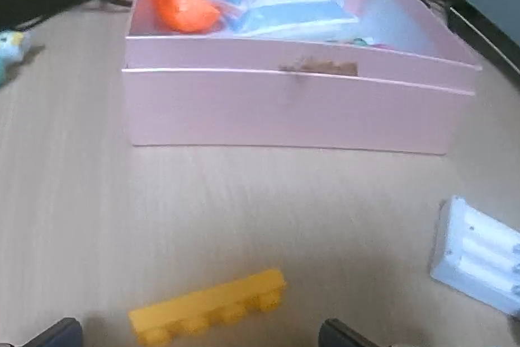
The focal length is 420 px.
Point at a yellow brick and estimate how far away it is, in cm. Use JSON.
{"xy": [208, 306], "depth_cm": 15.8}
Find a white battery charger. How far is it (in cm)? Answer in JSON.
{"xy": [491, 259], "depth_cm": 17.5}
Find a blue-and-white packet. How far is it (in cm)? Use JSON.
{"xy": [280, 8], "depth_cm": 25.4}
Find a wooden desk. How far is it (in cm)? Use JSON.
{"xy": [62, 187], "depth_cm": 21.0}
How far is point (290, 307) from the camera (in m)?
0.173
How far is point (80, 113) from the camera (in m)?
0.248
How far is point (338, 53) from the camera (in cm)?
18.3
